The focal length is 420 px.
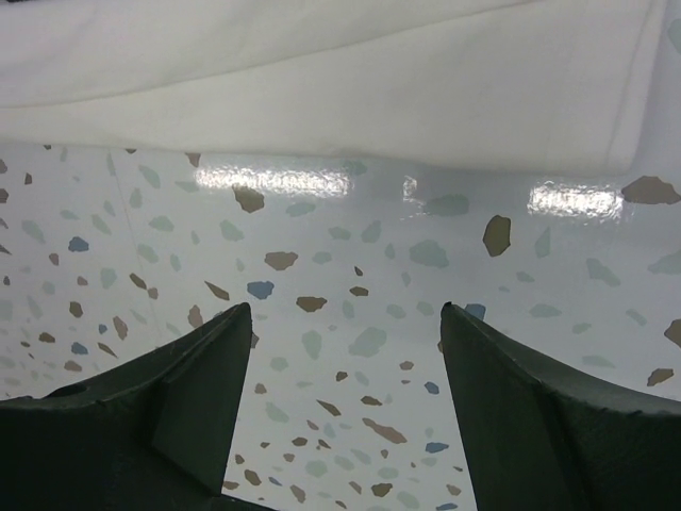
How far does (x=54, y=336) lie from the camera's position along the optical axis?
0.335m

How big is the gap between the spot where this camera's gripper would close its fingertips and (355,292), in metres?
0.082

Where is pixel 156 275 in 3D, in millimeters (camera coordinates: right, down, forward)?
(-124, 8, 270)

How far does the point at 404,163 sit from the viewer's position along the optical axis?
0.192 meters

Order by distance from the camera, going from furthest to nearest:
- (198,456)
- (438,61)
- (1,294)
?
(1,294)
(438,61)
(198,456)

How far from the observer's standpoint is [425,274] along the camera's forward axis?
0.214m

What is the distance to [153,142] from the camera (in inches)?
8.86

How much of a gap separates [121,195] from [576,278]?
25.2 cm

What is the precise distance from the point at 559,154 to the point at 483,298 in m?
0.076

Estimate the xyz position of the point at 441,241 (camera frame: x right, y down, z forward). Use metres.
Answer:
(0.045, -0.010, 0.204)

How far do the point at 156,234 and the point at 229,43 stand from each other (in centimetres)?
12.3

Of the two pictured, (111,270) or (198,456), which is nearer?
(198,456)

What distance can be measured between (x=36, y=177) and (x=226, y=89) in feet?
0.507

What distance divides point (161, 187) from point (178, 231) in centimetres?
2.7

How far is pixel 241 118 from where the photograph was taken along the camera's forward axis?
0.205 metres

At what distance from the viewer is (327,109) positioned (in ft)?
0.625

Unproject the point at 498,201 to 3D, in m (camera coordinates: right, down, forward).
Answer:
(0.067, -0.027, 0.187)

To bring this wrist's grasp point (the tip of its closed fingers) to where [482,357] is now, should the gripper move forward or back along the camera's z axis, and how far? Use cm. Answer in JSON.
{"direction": "back", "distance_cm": 4.7}

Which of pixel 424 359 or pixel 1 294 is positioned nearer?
pixel 424 359

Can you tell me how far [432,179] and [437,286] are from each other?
56 millimetres

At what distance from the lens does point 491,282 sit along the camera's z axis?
20.6 cm

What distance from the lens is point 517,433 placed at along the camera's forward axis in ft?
0.269

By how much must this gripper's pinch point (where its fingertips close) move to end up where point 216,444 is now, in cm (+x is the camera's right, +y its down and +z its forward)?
(-3.3, 3.0, -4.0)

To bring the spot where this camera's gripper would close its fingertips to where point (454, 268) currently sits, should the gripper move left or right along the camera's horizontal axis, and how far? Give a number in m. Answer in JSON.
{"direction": "right", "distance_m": 0.054}

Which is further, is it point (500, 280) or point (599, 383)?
point (500, 280)

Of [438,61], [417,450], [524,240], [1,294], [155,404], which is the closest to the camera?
[155,404]

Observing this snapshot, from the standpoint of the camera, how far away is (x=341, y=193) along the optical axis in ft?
0.681
